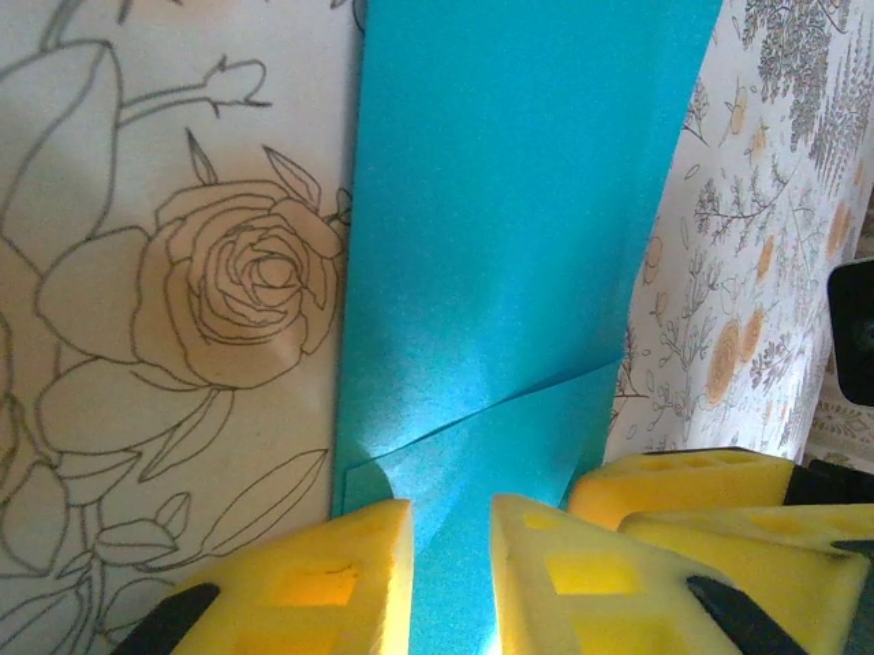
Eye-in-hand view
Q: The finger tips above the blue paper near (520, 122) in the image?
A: No.
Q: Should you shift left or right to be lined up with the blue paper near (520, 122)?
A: Right.
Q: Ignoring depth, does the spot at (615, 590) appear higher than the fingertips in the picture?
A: No.
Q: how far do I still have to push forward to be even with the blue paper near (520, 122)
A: 1.2 inches.
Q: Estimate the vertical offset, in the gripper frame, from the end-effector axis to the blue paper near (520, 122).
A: Up 2.5 inches.
